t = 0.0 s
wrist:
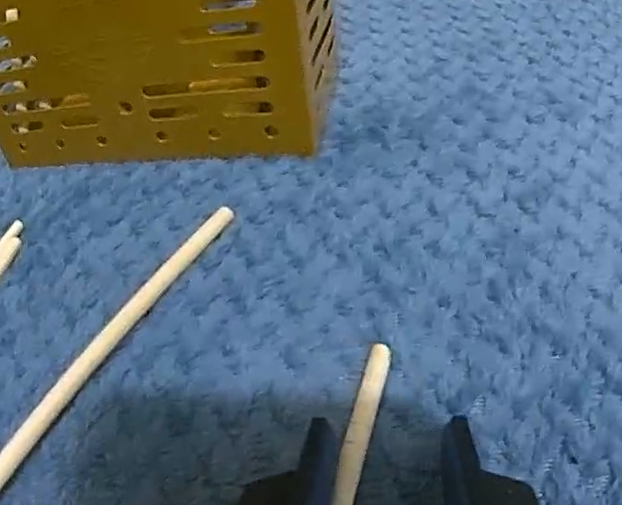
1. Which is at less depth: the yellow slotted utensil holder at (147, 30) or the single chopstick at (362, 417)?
the single chopstick
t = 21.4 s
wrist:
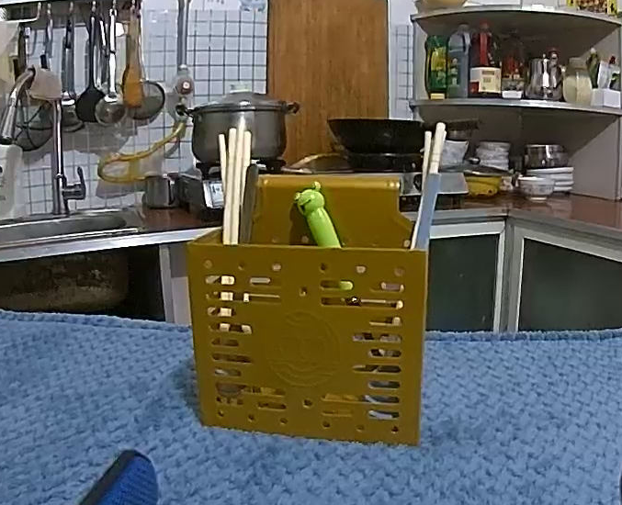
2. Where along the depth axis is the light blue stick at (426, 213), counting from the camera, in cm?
38.3 centimeters
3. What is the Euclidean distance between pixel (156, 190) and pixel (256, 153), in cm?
36.0 centimeters
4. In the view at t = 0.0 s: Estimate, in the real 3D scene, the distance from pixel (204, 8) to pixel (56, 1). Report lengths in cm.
5.8 centimeters
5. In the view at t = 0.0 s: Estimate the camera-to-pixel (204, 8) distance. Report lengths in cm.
17.6 centimeters
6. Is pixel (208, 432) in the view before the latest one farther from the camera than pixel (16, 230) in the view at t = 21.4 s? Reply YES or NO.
NO
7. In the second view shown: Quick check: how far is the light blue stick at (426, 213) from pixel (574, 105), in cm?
150.2 centimeters
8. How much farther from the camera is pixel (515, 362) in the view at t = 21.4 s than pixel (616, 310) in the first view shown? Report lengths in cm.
32.5 centimeters
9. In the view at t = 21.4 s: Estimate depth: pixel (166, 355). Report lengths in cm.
50.5 centimeters
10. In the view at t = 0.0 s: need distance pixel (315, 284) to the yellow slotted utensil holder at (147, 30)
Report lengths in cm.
10.7 centimeters
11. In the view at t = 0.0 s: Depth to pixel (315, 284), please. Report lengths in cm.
16.8 centimeters
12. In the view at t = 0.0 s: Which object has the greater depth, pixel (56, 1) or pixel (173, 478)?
pixel (56, 1)
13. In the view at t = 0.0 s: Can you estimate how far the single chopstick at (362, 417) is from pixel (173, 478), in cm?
5.0 centimeters
